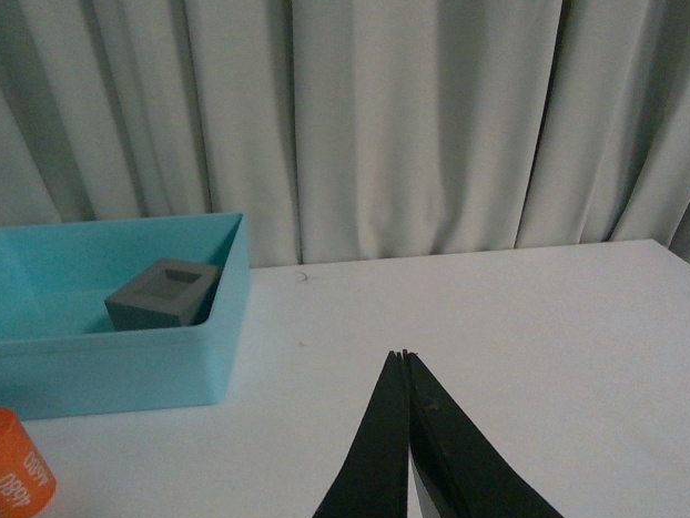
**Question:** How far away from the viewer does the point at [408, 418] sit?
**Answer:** About 0.077 metres.

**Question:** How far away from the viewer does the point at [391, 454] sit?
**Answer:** About 0.068 metres.

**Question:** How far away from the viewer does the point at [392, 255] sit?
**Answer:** About 0.666 metres.

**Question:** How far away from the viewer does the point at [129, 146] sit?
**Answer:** About 0.558 metres.

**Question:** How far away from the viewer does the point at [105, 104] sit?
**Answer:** About 0.517 metres.

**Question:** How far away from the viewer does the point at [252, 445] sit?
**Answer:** About 0.391 metres.

